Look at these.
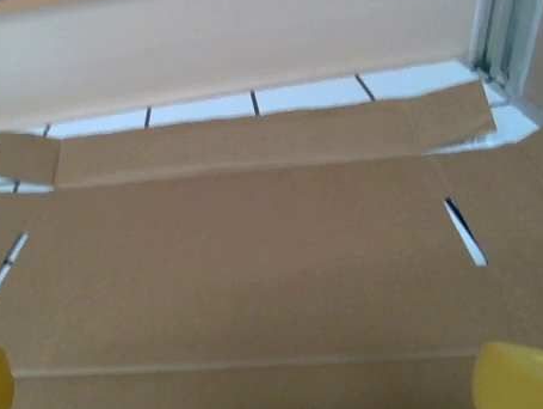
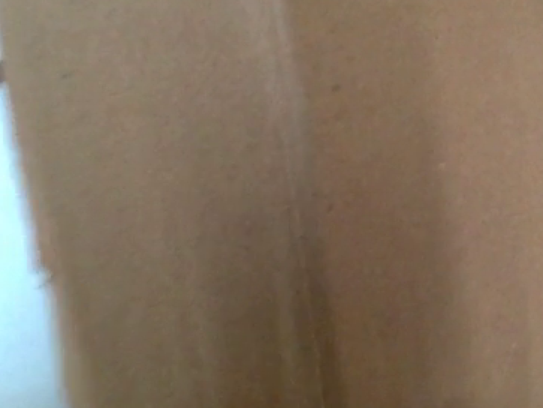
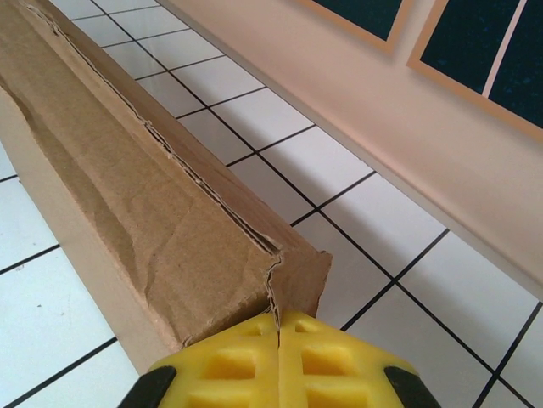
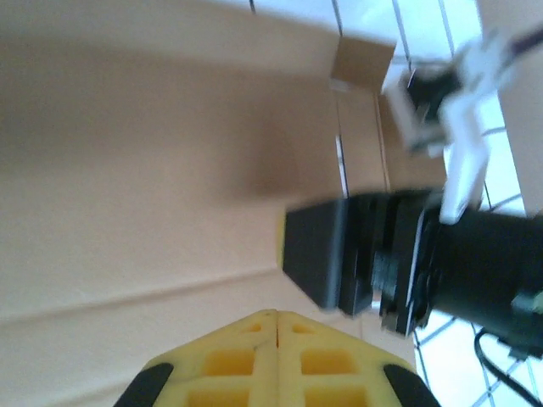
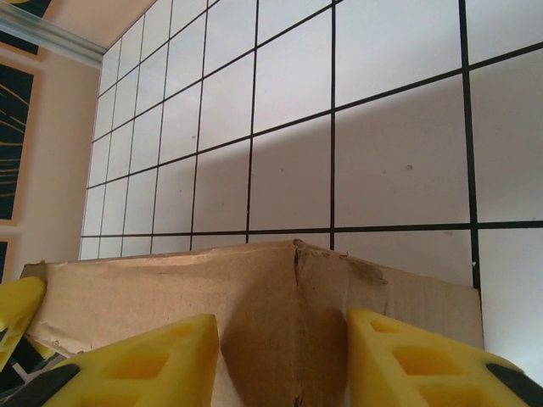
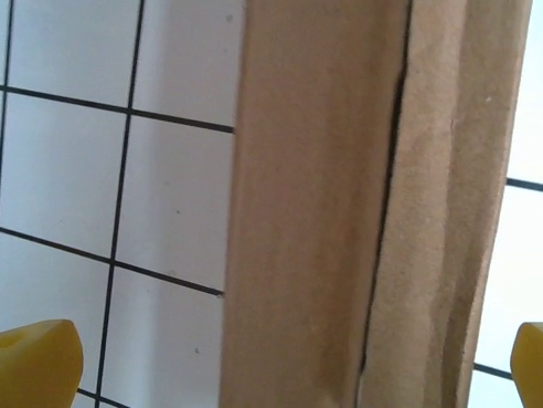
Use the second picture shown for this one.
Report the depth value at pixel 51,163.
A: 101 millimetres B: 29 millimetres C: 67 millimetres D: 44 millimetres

A

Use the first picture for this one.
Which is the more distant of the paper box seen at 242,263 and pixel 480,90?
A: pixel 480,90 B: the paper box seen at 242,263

A

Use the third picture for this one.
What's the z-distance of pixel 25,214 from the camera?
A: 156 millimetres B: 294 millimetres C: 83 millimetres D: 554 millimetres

B

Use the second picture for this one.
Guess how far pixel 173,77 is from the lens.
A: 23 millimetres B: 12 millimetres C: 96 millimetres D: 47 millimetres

C

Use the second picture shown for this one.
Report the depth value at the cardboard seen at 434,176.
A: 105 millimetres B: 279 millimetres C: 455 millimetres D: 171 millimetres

A

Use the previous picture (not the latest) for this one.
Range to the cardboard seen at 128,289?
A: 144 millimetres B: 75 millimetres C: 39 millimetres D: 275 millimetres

A

